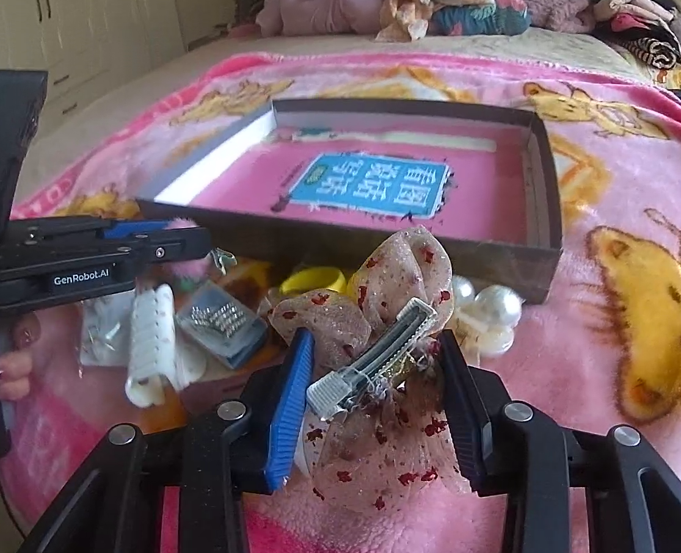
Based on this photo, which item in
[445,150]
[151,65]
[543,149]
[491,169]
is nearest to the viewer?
[543,149]

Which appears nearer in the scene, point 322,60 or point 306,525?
point 306,525

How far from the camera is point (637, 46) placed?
88.6 centimetres

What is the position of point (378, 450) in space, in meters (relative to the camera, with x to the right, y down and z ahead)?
(0.010, 0.053, 0.105)

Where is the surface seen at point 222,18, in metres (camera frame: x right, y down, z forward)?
(-0.915, -1.848, 2.171)

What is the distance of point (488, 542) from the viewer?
112 millimetres

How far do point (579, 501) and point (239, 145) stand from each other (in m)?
0.41

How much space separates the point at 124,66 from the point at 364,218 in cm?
272.6

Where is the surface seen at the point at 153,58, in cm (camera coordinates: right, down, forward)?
(-145.3, -158.5, 221.4)

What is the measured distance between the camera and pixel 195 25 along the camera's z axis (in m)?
2.27

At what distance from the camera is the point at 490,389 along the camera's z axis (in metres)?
0.08

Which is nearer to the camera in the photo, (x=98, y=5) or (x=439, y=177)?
(x=439, y=177)

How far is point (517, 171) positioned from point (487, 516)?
27.4cm

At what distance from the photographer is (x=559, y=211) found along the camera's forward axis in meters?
0.19

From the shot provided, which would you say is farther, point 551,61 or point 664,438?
point 551,61

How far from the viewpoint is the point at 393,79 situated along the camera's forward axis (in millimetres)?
541

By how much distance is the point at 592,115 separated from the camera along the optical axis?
1.247ft

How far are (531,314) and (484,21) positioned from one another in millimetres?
1151

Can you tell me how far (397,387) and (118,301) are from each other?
196mm

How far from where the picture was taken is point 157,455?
68 millimetres

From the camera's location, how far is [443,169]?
30.2 cm

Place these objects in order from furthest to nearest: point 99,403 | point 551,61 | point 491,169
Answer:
point 551,61
point 491,169
point 99,403

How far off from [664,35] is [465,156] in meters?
1.47
